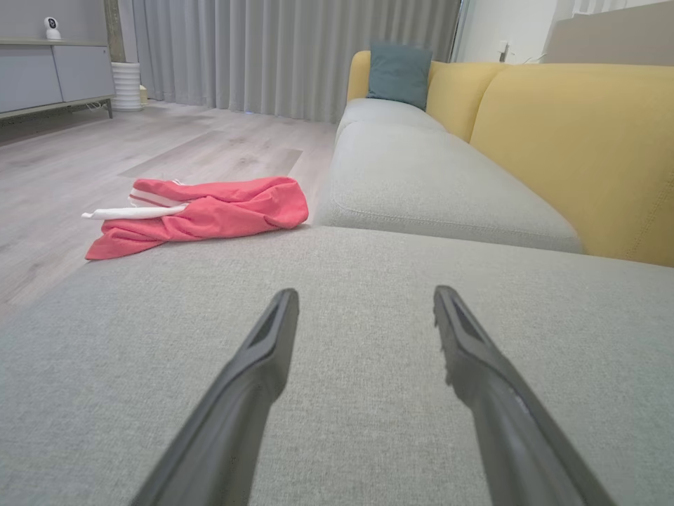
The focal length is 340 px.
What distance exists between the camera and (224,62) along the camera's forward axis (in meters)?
3.481

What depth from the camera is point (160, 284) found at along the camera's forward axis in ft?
1.105

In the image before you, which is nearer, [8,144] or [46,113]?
[8,144]

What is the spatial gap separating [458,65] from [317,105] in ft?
6.007

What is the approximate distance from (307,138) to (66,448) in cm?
282.5

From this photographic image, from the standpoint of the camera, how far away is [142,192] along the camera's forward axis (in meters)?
0.434

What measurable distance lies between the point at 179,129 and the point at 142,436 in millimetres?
2788

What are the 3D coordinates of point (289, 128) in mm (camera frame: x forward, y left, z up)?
(3119, 413, 1102)

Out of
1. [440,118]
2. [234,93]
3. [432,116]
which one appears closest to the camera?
[440,118]

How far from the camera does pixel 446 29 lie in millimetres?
3222

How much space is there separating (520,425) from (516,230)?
0.680 metres

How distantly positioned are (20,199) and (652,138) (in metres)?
1.931

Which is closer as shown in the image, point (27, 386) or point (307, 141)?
point (27, 386)

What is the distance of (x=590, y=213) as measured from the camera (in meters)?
0.708

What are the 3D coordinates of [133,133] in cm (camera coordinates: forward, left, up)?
(235.7, 133.1, 78.1)

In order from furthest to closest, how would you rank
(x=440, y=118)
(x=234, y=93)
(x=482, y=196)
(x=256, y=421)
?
(x=234, y=93) > (x=440, y=118) > (x=482, y=196) > (x=256, y=421)

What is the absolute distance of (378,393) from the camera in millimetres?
235

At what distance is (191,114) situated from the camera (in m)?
3.210

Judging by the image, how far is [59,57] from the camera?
7.018 feet

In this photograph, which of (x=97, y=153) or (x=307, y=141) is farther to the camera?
(x=307, y=141)

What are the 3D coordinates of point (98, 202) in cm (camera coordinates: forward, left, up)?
(137.1, 91.1, 19.2)

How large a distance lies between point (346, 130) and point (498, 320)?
129.1cm

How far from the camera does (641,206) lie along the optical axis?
0.595 m
